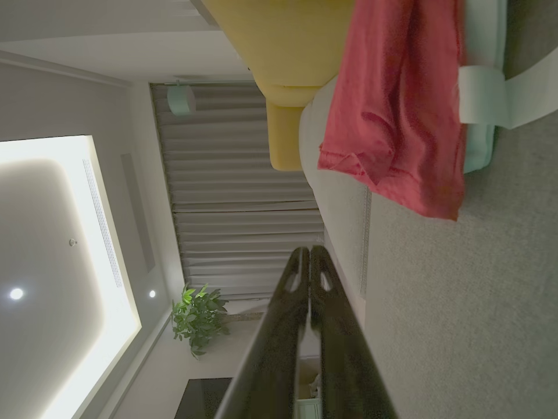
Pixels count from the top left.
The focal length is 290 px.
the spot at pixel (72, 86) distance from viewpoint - 274 cm
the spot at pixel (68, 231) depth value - 266 cm
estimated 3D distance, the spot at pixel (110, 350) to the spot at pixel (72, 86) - 256 cm
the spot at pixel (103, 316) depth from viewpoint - 302 cm
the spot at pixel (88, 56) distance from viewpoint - 221 cm
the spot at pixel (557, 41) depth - 11 cm
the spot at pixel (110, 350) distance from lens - 301 cm
